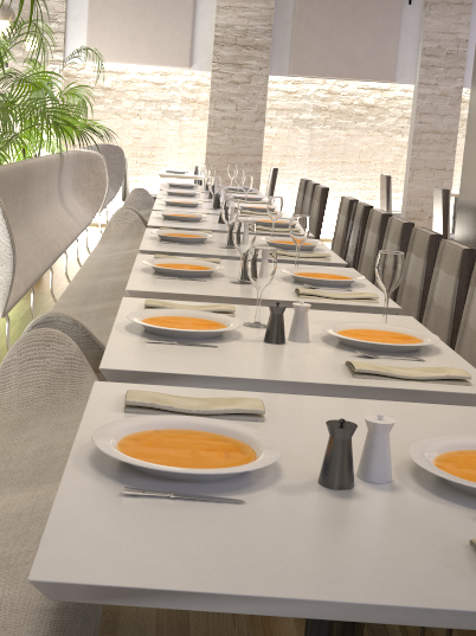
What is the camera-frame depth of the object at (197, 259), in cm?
437.5
